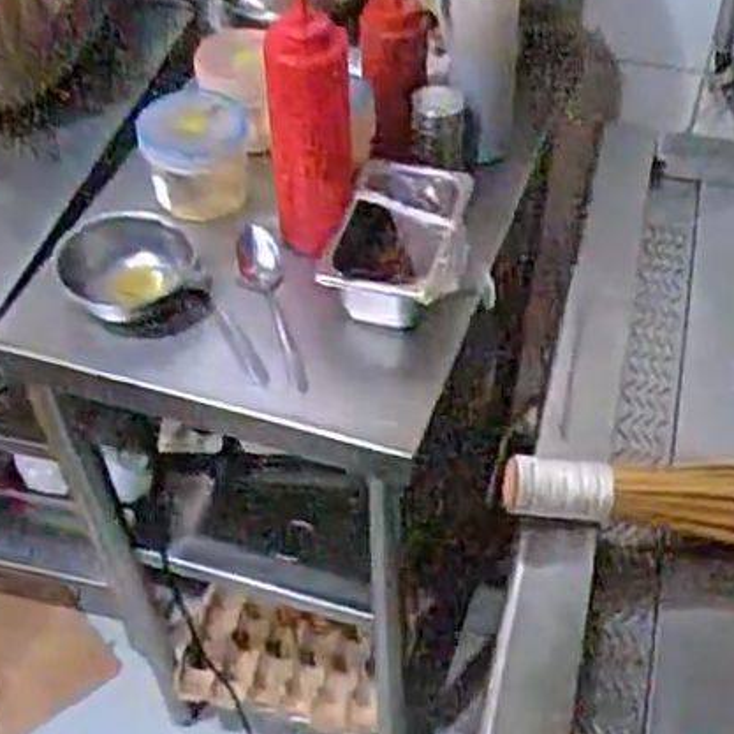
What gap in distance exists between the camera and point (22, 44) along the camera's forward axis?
1247 mm

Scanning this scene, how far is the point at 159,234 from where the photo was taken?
105.4cm

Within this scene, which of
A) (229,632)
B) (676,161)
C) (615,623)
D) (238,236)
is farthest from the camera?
(229,632)

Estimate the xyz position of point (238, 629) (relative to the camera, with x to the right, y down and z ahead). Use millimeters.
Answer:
(-189, 387, 1585)

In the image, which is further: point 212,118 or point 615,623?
point 212,118

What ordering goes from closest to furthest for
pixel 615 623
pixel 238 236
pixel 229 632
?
pixel 615 623 → pixel 238 236 → pixel 229 632

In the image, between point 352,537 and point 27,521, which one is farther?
point 27,521

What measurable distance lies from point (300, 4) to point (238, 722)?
1031mm

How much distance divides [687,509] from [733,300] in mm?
331

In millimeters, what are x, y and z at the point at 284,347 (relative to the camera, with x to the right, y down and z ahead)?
(-75, -17, 992)

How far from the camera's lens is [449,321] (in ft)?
3.233

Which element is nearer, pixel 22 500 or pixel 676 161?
pixel 676 161

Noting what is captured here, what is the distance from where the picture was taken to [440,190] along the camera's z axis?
3.357ft

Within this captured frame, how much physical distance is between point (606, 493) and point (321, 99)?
1.649ft

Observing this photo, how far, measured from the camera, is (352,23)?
1.205 m

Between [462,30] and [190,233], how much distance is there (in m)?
0.358

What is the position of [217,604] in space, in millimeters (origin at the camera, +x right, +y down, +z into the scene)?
(-222, 354, 1604)

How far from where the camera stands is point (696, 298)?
1.152 meters

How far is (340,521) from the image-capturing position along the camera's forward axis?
1309 mm

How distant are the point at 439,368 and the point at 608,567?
0.245 m

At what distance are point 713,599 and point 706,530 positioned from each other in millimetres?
67

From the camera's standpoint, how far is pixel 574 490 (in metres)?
0.889

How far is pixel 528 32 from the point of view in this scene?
1102 mm
